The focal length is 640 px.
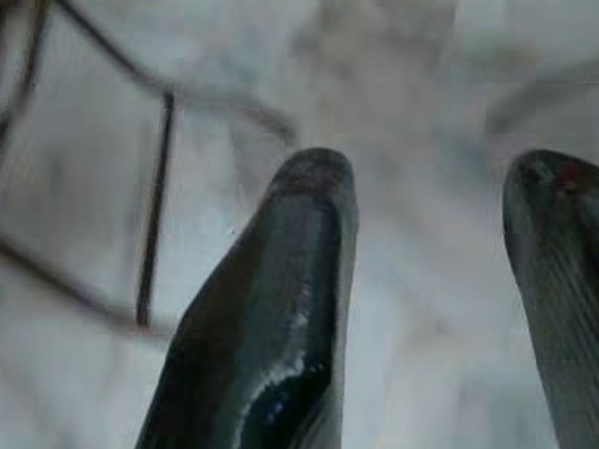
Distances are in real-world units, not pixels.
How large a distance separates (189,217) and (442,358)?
1.433ft

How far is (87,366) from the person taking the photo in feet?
2.902

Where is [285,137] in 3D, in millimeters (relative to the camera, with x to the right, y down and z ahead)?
(-24, -154, 1132)

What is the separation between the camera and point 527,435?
2.635 ft

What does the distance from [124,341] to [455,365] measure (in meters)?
0.452

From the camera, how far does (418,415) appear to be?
0.826 m

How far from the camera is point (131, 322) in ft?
2.567

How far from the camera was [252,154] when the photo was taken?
1.088m

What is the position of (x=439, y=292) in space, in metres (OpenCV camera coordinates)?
(0.203, 0.099, 0.916)

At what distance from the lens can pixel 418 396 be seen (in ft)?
2.749

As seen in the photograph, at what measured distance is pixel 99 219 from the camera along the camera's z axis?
1011mm

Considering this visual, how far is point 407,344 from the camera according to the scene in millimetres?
876

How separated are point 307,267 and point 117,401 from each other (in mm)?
861

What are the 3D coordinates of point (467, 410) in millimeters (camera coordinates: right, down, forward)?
(219, 242, 825)

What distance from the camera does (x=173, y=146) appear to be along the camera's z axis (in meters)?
1.105
